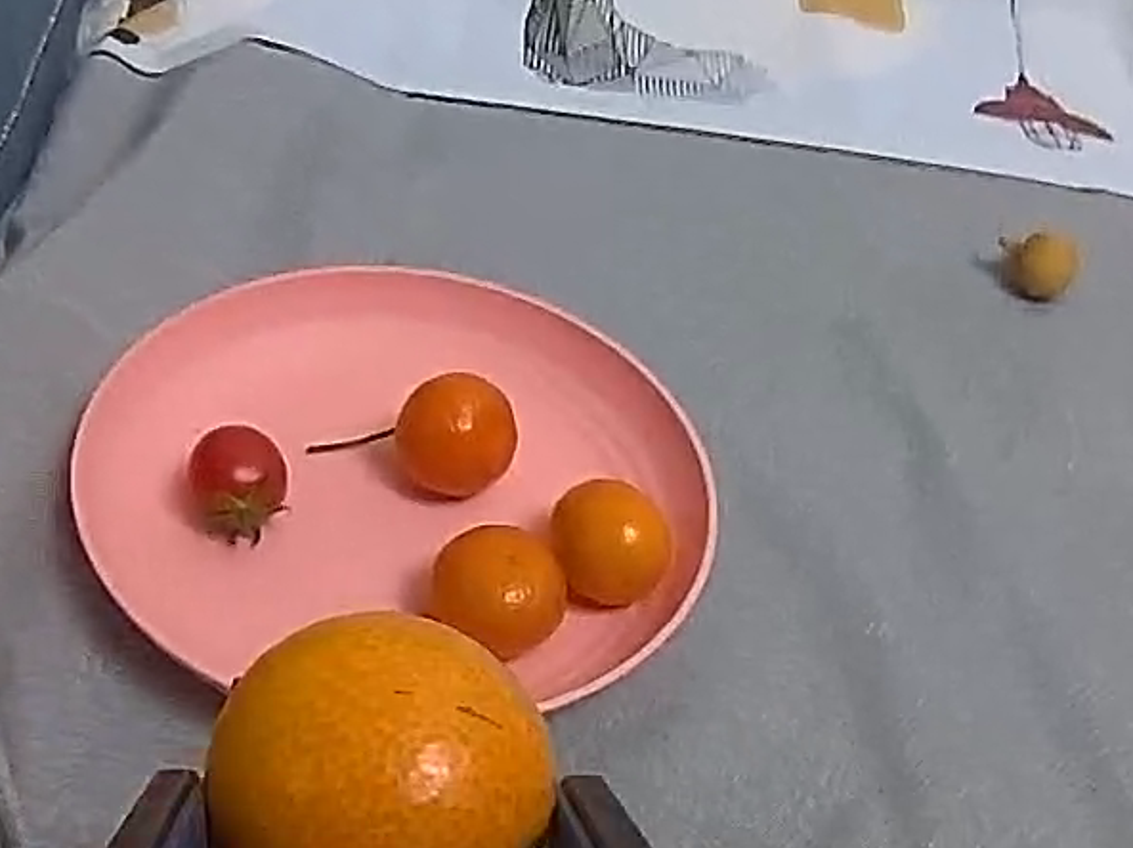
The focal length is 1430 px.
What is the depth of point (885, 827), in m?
0.38
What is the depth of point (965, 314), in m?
0.56
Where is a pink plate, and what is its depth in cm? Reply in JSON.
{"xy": [142, 411], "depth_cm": 46.0}
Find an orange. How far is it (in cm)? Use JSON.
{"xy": [384, 774], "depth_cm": 13.7}
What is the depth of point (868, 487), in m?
0.48
